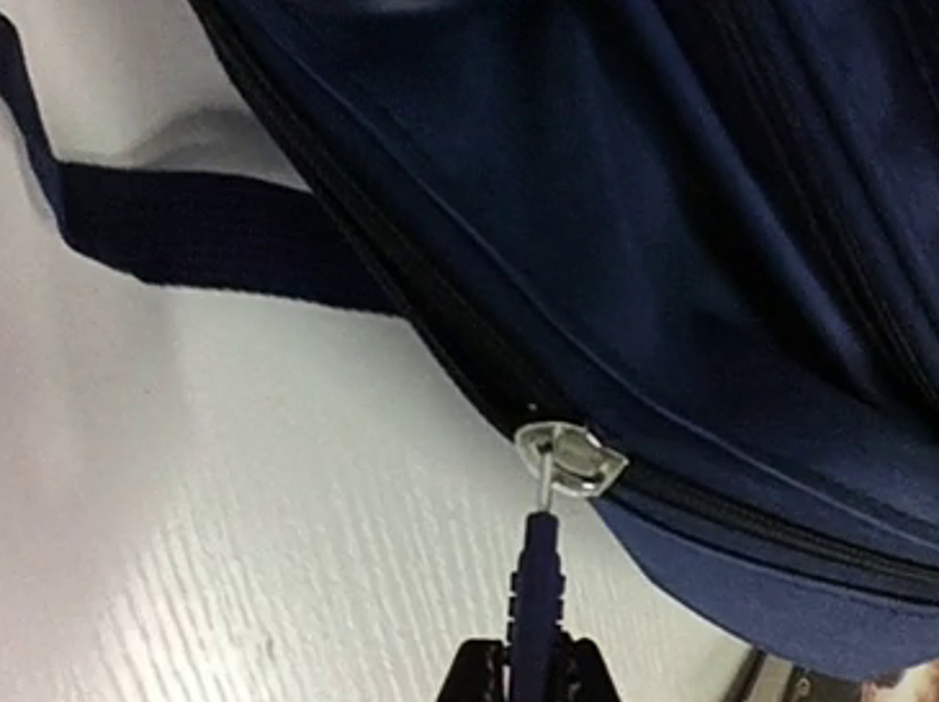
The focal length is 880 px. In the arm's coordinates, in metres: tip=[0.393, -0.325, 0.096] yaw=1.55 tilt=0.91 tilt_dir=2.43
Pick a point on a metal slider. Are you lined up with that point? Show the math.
Metal slider: at (567, 456)
Where the gripper would land if it went straight down: (255, 552)
Offset right in the picture ≈ 0.006 m
Offset up in the picture ≈ 0.025 m
Picture right, in the arm's axes = (cos(yaw), sin(yaw)) = (cos(1.55), sin(1.55)) = (0.021, 1.000)
Picture up, in the arm's axes = (-sin(yaw), cos(yaw)) = (-1.000, 0.021)
Move = offset right · picture right + offset up · picture up = 0.006 · (0.021, 1.000) + 0.025 · (-1.000, 0.021) = (-0.025, 0.007) m
Goal = tip + move = (0.393, -0.325) + (-0.025, 0.007) = (0.368, -0.318) m
Length of the move = √((-0.025)² + 0.007²) = 0.026 m
Lined up (within 0.02 m)? 0.026 ≥ 0.02, so no
